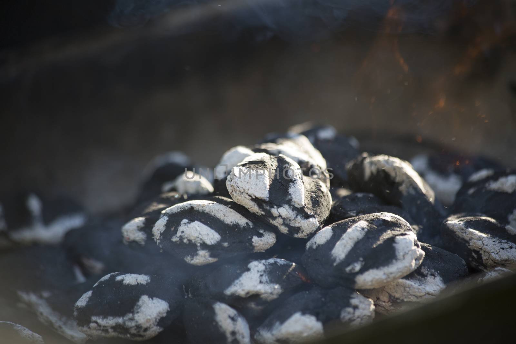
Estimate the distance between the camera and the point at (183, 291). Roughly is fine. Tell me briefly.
Depth: 217 millimeters.
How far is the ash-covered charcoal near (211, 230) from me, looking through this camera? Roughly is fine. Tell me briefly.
Around 212 millimeters.
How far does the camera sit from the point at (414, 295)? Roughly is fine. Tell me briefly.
Approximately 201 millimeters.
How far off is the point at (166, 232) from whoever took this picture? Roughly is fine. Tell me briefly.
About 218 millimeters from the camera.
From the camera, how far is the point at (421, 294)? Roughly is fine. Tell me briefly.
The depth is 201 millimeters.
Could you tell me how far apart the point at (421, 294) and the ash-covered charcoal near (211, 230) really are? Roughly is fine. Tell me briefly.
Straight line: 98 millimeters.
